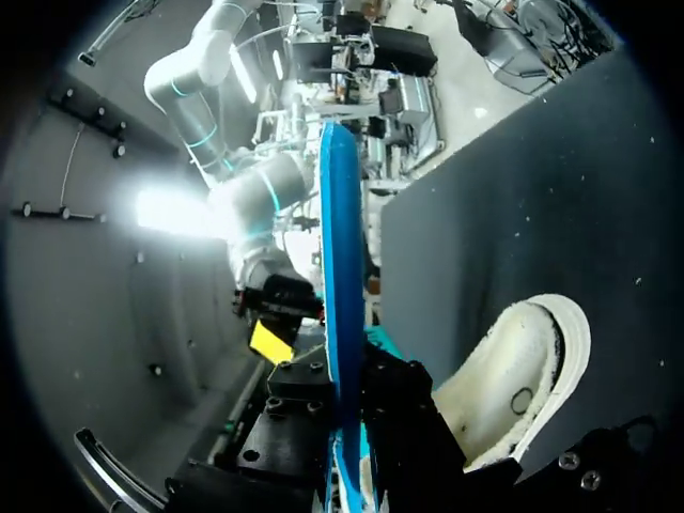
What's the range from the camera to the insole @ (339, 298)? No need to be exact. The estimated depth of the insole @ (339, 298) from the camera is 7 cm.
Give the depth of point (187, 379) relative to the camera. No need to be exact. The picture puts point (187, 379) at a depth of 264 cm.
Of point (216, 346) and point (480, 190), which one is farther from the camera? Between point (216, 346) and point (480, 190), the one that lies farther from the camera is point (216, 346).
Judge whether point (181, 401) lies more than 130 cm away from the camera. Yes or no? Yes
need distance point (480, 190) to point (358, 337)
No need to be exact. Measured point to point, point (480, 190) and point (358, 337) are 22 cm apart.
